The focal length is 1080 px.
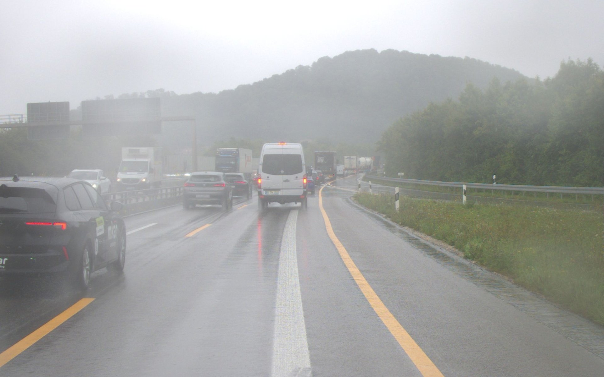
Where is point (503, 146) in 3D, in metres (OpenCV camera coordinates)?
(14.75, -2.78, 78.19)

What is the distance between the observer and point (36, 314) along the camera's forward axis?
1207cm

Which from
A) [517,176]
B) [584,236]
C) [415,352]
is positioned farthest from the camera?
[517,176]

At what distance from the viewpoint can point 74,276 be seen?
12.3 m

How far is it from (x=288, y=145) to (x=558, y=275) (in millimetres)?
27810

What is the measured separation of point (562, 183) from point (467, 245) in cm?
4536

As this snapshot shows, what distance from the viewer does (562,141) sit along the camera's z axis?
6529 centimetres

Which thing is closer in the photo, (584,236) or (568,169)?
(584,236)

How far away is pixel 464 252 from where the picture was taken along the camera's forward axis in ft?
68.3

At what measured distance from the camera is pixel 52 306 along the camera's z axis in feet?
39.5

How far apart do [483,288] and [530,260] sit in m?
3.40

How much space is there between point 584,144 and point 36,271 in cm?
5523

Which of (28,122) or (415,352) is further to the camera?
(28,122)

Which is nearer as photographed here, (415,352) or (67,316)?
(415,352)

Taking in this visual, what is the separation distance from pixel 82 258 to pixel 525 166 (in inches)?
2507

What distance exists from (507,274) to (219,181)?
26.6 metres

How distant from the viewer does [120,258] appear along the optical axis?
40.6 ft

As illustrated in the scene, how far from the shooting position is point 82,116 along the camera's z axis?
12.6 m

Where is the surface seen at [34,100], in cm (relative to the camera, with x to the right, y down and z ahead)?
(-302, -96, 1227)

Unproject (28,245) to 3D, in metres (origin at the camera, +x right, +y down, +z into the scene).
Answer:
(-3.07, 0.69, 12.20)

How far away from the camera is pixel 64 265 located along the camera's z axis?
1213 centimetres

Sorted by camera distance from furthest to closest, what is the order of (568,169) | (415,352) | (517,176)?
(517,176)
(568,169)
(415,352)

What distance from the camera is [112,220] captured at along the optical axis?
1243 centimetres
